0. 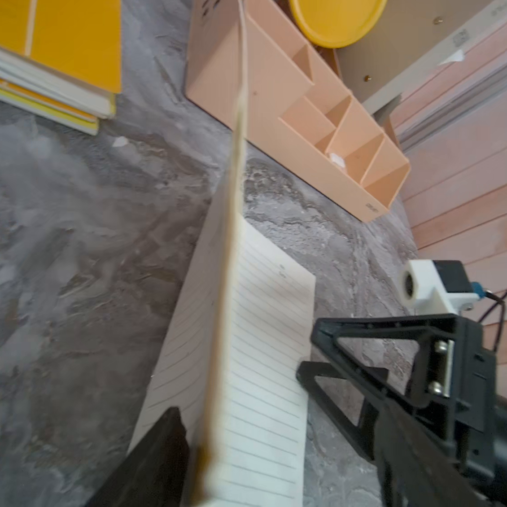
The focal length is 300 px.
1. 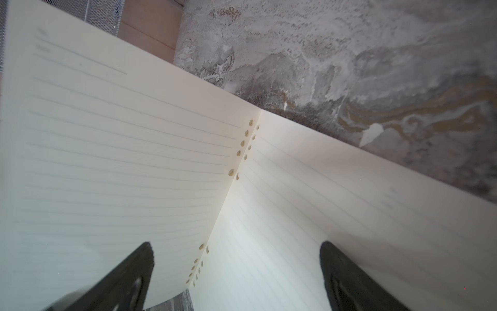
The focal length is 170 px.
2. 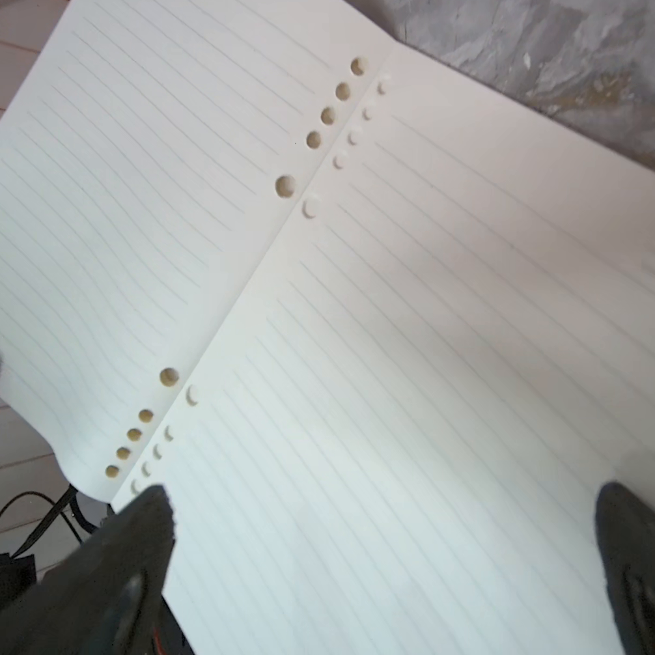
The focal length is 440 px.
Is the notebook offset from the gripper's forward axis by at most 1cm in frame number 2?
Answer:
no
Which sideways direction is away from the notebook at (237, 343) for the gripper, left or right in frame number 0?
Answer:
right
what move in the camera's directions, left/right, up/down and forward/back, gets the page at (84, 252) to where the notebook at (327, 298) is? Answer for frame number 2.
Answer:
right by 10cm, down by 2cm, back by 3cm
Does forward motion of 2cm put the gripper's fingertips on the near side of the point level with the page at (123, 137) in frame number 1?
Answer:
yes
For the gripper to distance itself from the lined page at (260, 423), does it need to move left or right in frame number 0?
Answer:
right
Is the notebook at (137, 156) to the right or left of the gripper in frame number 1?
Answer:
left
